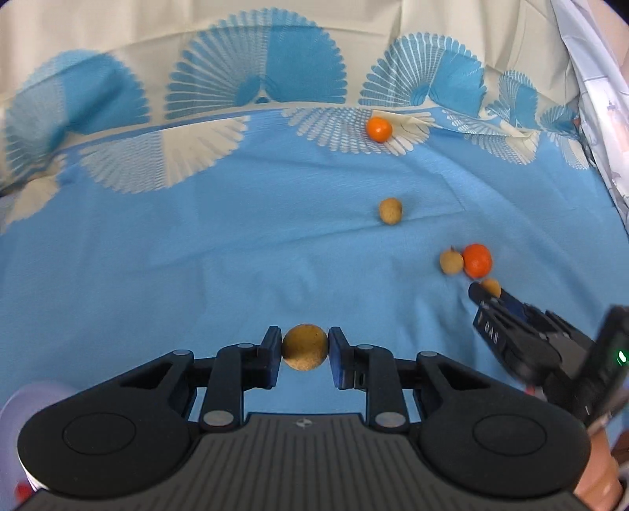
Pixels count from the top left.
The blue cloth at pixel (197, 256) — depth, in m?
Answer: 0.263 metres
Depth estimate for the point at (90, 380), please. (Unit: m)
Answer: 0.189 metres
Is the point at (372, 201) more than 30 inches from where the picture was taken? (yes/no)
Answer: no
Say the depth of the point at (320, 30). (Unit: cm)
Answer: 31.3 centimetres
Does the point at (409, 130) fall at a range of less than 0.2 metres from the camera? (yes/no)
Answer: no
